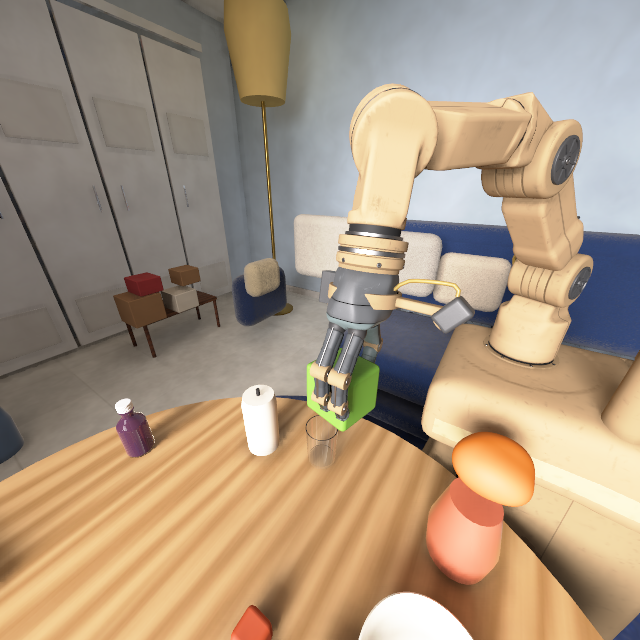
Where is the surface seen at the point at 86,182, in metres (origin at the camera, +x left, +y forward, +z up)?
(1.847, 2.157, 1.088)

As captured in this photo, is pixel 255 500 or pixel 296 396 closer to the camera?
pixel 255 500

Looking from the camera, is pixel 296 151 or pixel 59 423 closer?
pixel 59 423

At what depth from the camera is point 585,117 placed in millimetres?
1755

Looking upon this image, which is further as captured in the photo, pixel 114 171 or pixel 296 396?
pixel 114 171

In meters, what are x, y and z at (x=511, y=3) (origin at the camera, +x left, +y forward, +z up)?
(-1.228, 1.749, 2.030)

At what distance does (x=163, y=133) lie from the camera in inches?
99.29

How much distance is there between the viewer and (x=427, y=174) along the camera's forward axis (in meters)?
2.35

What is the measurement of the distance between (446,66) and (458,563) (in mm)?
2869

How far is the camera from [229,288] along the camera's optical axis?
360.6 cm

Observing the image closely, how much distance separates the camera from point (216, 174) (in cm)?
306.0

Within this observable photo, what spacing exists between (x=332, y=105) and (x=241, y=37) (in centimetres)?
89.7

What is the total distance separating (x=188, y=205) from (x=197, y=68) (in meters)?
1.27

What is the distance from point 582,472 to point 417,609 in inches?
11.34

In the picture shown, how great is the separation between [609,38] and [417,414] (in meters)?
2.46

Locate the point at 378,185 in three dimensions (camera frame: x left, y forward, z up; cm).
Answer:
(-4.4, 20.3, 10.0)

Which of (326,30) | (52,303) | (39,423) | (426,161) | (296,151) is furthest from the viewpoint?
(296,151)

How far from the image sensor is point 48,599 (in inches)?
15.16

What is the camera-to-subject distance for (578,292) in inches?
17.24

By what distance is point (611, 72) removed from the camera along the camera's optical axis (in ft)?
5.37

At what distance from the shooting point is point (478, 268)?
5.300 ft

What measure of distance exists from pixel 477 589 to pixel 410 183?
554mm

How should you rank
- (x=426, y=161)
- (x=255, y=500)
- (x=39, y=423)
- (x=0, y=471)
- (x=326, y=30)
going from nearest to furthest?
(x=426, y=161)
(x=255, y=500)
(x=0, y=471)
(x=39, y=423)
(x=326, y=30)
